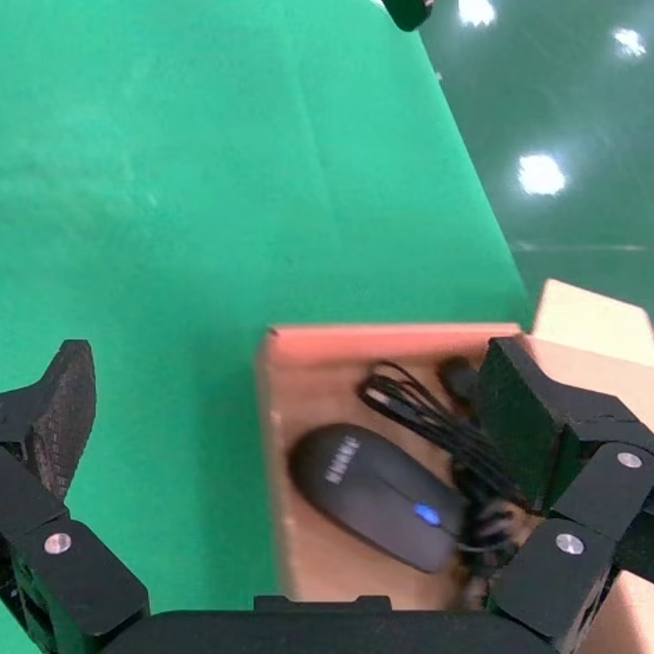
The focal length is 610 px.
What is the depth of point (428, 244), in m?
0.51
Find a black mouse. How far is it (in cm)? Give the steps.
Pixel: (359, 480)
Opposite edges: (302, 439), (455, 545)
Span in the image = sqrt((455 - 302)^2 + (545 - 439)^2) = 186 px
Real span ≈ 11.1 cm
Distance from the camera = focal length * real span / span in the image = 610 * 11.1 / 186 = 36.4 cm
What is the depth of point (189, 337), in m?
0.42
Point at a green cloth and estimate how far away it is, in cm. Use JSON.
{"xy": [139, 169], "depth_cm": 48.4}
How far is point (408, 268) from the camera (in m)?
0.49
